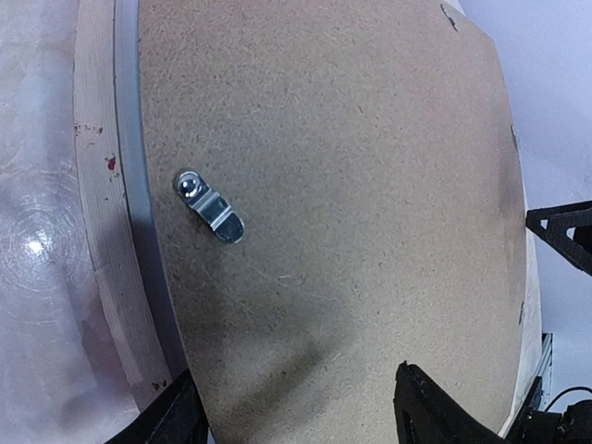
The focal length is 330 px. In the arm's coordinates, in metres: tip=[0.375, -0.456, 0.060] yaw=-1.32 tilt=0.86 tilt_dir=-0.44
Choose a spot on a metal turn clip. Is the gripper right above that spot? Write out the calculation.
Metal turn clip: at (211, 208)
Spot straight below the gripper: (272, 372)
Offset right in the image ≈ -0.025 m
Offset up in the image ≈ 0.056 m
Image right, in the arm's axes = (cos(yaw), sin(yaw)) = (cos(-1.32), sin(-1.32)) = (0.248, -0.969)
Image up, in the arm's axes = (-sin(yaw), cos(yaw)) = (0.969, 0.248)
Move = offset right × image right + offset up × image up = -0.025 × (0.248, -0.969) + 0.056 × (0.969, 0.248) = (0.048, 0.038) m
New position = tip + move = (0.375, -0.456) + (0.048, 0.038) = (0.423, -0.418) m
Length of the move = √(0.048² + 0.038²) = 0.061 m
Lined up (within 0.02 m)? 0.061 ≥ 0.02, so no
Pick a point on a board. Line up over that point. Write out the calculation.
Board: at (351, 185)
Spot straight below the gripper: (272, 372)
Offset right in the image ≈ 0.038 m
Offset up in the image ≈ 0.073 m
Image right, in the arm's axes = (cos(yaw), sin(yaw)) = (cos(-1.32), sin(-1.32)) = (0.248, -0.969)
Image up, in the arm's axes = (-sin(yaw), cos(yaw)) = (0.969, 0.248)
Move = offset right × image right + offset up × image up = 0.038 × (0.248, -0.969) + 0.073 × (0.969, 0.248) = (0.080, -0.019) m
New position = tip + move = (0.375, -0.456) + (0.080, -0.019) = (0.455, -0.475) m
Length of the move = √(0.080² + (-0.019)²) = 0.082 m
Lined up before the move (within 0.02 m)? 0.082 ≥ 0.02, so no
